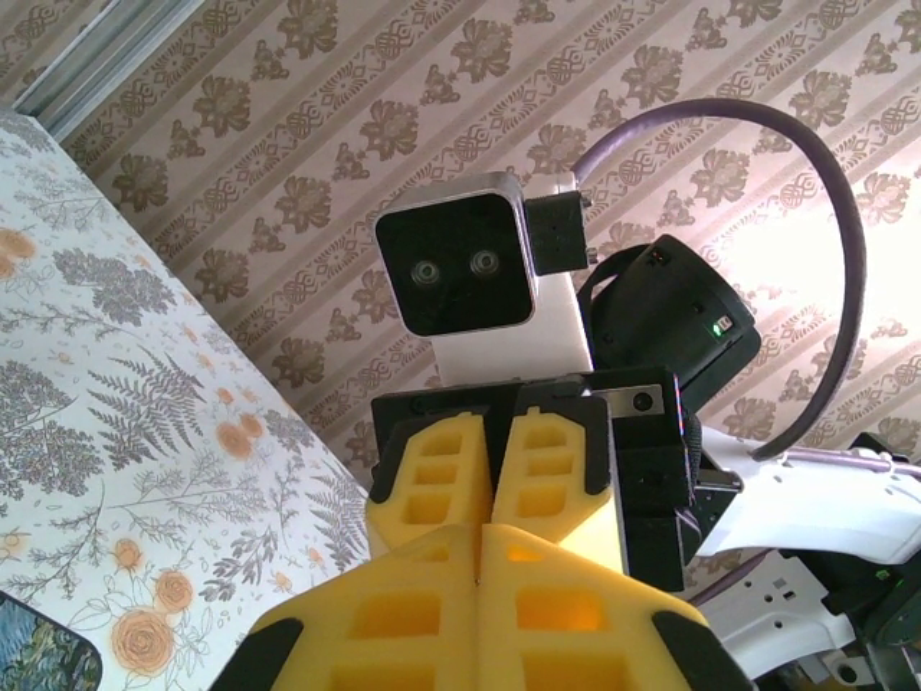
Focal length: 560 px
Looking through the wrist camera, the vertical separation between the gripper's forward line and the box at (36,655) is 12.6 centimeters down.
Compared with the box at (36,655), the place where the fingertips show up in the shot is higher.
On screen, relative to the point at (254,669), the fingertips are higher.
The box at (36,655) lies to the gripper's left.
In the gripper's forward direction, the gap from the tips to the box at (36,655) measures 6.9 centimeters.
